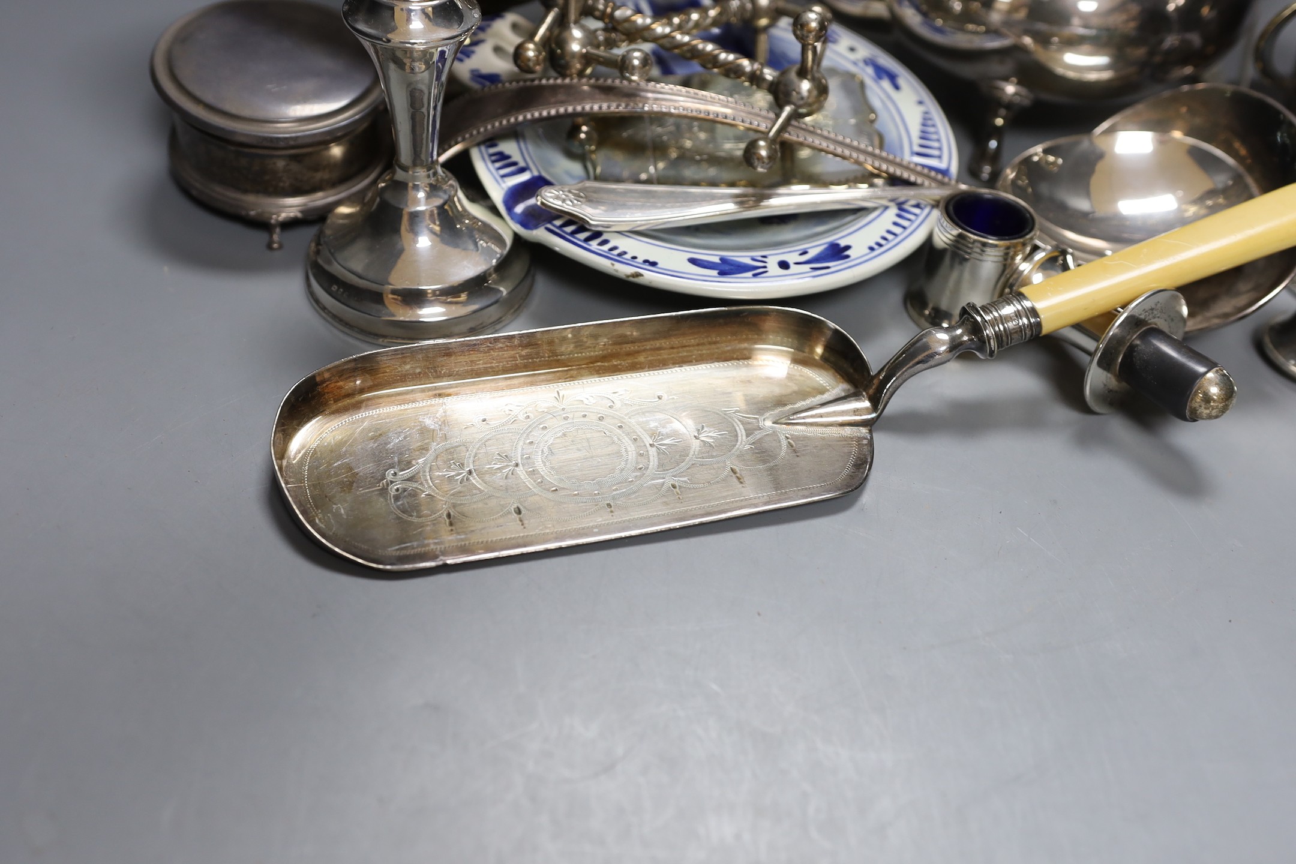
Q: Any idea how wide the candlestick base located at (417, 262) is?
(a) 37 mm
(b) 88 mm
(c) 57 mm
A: (b) 88 mm
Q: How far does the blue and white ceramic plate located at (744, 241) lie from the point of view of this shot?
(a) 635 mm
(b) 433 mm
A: (a) 635 mm
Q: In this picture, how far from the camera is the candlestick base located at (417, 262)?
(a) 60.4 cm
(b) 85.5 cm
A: (a) 60.4 cm
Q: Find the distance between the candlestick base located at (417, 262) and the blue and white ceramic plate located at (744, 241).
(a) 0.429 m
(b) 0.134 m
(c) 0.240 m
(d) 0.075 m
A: (b) 0.134 m
